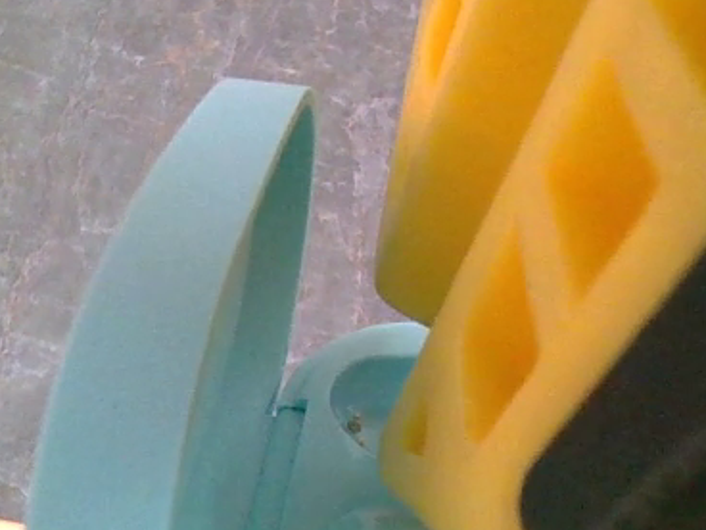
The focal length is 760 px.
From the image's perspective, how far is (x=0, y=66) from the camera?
0.505m

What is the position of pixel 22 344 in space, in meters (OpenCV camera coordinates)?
(-0.169, 0.041, 0.402)

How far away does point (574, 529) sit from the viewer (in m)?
0.031

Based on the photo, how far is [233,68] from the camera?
54.5 centimetres

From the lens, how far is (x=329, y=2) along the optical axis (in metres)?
0.609

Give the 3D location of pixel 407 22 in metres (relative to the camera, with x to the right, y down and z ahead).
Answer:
(0.045, -0.195, 0.615)

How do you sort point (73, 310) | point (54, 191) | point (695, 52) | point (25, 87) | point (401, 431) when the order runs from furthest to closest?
point (25, 87)
point (54, 191)
point (73, 310)
point (401, 431)
point (695, 52)

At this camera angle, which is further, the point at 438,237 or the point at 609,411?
the point at 438,237

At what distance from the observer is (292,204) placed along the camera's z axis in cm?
8.7

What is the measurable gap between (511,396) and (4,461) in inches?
14.85

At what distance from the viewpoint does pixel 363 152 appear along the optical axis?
0.523 meters

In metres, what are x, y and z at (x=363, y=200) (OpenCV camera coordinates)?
(0.008, -0.042, 0.500)

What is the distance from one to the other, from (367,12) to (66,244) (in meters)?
0.307

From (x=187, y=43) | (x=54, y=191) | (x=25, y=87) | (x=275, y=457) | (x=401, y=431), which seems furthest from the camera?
(x=187, y=43)

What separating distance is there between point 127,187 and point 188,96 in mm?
88

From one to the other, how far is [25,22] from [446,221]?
0.537 m

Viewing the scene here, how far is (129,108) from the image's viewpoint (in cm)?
50.7

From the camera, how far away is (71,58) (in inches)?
20.49

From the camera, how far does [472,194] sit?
2.66 inches

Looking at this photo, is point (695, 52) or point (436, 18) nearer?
point (695, 52)

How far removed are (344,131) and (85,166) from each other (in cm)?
16.9

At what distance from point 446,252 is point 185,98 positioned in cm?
47.7

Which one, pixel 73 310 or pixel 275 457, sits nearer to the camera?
pixel 275 457
